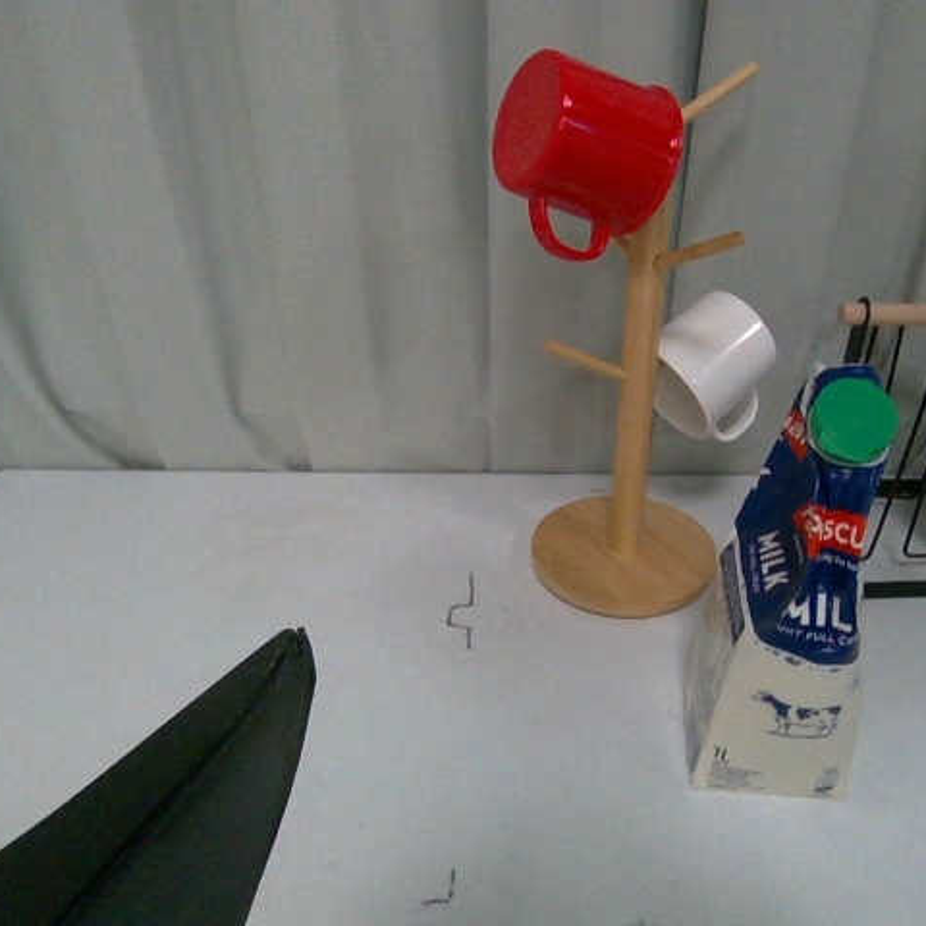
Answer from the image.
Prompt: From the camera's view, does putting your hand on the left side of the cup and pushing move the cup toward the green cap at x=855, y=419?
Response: yes

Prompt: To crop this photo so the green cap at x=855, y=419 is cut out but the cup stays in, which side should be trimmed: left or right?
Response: right

